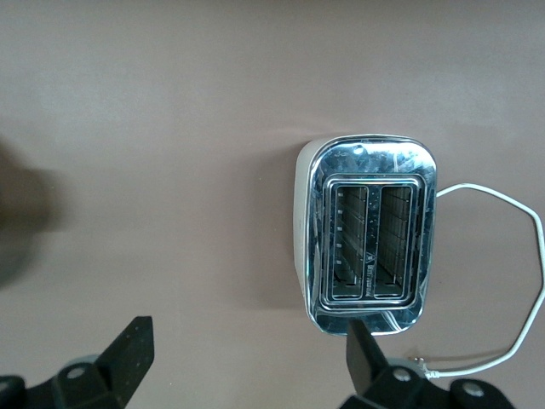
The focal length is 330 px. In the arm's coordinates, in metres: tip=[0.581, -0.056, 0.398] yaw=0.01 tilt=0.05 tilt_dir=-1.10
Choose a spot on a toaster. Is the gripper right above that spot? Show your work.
Toaster: at (371, 230)
Going straight down, the gripper lands at: (260, 202)
Gap right in the image ≈ 0.132 m
Gap up in the image ≈ -0.007 m
Image right, in the arm's axes = (cos(yaw), sin(yaw)) = (cos(0.01), sin(0.01)) = (1.000, 0.010)
Image up, in the arm's axes = (-sin(yaw), cos(yaw)) = (-0.010, 1.000)
Move = gap right × image right + gap up × image up = 0.132 × (1.000, 0.010) + (-0.007) × (-0.010, 1.000) = (0.132, -0.006) m
Target = tip + move = (0.581, -0.056) + (0.132, -0.006) = (0.713, -0.062) m
Length of the move = √(0.132² + (-0.006)²) = 0.132 m
Lined up (within 0.02 m)? 0.132 ≥ 0.02, so no
